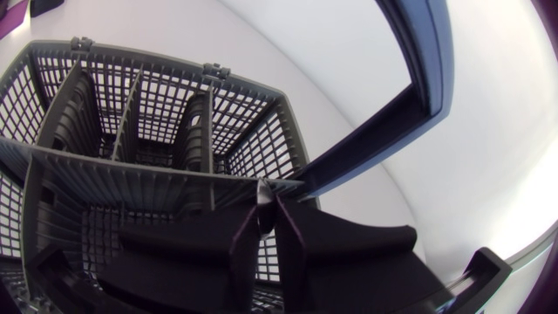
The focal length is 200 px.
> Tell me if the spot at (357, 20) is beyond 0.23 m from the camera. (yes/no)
yes
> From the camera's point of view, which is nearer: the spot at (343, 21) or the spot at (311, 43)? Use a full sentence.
For the spot at (343, 21) versus the spot at (311, 43), closer to the camera is the spot at (343, 21).
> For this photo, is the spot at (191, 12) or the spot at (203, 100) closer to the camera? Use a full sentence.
Weighing the spot at (191, 12) against the spot at (203, 100) for camera distance, the nearer is the spot at (203, 100).
